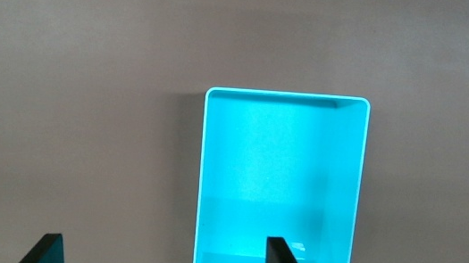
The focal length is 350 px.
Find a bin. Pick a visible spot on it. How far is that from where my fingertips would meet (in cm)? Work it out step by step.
Where the fingertips would meet: at (167, 242), depth ≈ 16.4 cm
Bin: at (279, 160), depth ≈ 61.2 cm
Ahead = object depth - fingertip depth = 61.2 - 16.4 = 44.8 cm
Right of the fingertips ≈ 16.7 cm
Down from the fingertips ≈ 1.6 cm
Total distance = √(ahead² + right² + down²) = √(44.8² + 16.7² + 1.6²) = 47.8 cm
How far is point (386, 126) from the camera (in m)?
0.599
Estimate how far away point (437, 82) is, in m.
0.587
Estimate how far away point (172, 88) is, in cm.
60.5
